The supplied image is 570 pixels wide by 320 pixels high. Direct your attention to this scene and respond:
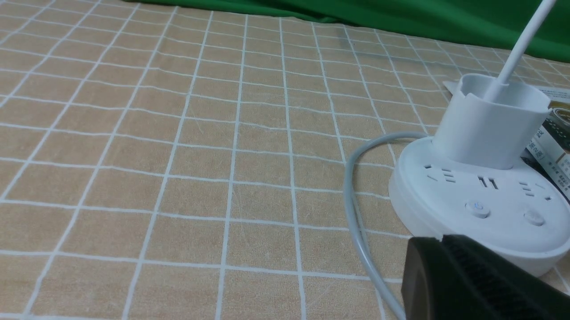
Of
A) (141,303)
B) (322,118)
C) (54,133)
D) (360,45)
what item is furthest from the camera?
(360,45)

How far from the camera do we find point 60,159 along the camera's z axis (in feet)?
1.109

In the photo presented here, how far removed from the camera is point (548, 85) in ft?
2.013

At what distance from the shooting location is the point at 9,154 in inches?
13.20

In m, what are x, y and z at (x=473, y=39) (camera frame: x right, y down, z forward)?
(0.309, -0.209, 0.671)

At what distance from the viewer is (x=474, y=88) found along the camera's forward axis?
1.116ft

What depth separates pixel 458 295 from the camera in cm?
8.9

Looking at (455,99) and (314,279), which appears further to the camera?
(455,99)

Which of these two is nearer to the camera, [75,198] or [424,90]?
[75,198]

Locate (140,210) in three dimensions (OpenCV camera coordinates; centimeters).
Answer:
(-11.0, 3.4, 30.4)

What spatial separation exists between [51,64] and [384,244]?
41.7 cm

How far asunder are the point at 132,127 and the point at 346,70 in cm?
29.1

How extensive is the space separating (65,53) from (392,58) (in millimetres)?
433

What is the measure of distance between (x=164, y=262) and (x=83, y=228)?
0.067 metres

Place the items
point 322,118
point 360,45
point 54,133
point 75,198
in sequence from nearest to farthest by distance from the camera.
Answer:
point 75,198
point 54,133
point 322,118
point 360,45

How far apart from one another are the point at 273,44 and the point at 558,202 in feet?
1.346

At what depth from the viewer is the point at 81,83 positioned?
0.438 m

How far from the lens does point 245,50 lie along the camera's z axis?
0.557 metres

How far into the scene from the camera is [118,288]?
9.90 inches

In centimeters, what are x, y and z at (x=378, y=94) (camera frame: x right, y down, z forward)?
(11.4, -8.8, 50.0)

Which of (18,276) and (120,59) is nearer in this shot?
(18,276)

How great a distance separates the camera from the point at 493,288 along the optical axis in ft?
0.298

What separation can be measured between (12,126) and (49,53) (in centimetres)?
15.8
